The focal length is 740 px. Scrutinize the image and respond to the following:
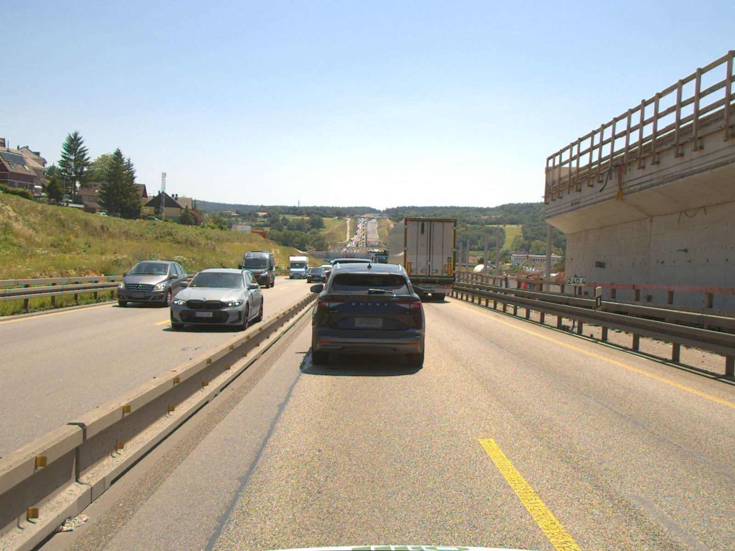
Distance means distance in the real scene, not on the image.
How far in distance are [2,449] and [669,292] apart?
833 inches

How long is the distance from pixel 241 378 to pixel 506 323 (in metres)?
13.5

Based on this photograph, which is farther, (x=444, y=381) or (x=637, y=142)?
(x=637, y=142)

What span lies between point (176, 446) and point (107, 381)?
392 centimetres

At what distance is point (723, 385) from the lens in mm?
10642

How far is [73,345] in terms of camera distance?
1420 cm

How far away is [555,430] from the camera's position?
729cm

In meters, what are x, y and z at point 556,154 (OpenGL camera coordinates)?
(8.41, 5.14, -32.83)

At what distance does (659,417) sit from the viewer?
8167 mm

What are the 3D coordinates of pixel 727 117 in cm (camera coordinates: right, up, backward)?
(839, 352, -1723)

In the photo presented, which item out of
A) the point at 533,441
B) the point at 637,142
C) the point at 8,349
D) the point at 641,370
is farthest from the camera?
the point at 637,142

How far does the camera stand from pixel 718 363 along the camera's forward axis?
13.3 metres

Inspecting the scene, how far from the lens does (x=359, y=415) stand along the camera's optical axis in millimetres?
7918

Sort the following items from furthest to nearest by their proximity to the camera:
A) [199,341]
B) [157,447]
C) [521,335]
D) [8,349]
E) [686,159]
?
[686,159] > [521,335] > [199,341] > [8,349] > [157,447]

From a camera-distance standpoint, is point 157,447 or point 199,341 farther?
point 199,341

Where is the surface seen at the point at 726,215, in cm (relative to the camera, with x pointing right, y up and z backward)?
(962, 154, -1985)

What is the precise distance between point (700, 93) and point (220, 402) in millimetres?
15496

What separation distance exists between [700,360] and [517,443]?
8.40m

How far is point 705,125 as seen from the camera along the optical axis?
18.8 metres

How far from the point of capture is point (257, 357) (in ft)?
40.2

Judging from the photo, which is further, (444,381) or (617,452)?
(444,381)

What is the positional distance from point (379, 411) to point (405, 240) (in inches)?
1135

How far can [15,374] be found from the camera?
34.6ft
